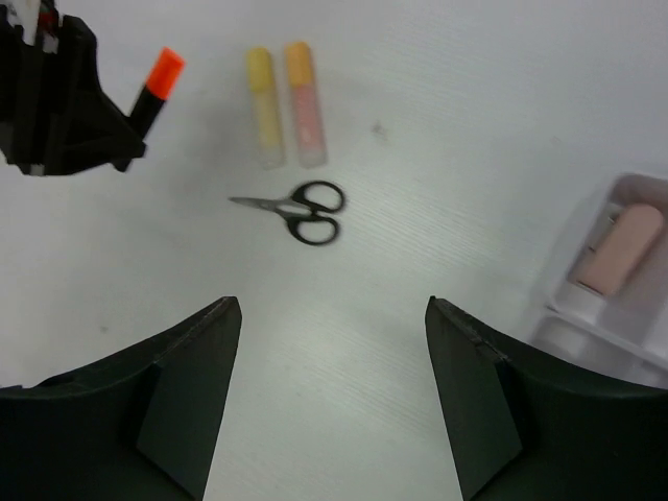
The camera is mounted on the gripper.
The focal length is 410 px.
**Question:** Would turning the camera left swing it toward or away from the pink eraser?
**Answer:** away from

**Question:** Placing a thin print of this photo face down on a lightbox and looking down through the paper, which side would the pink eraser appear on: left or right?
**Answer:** left

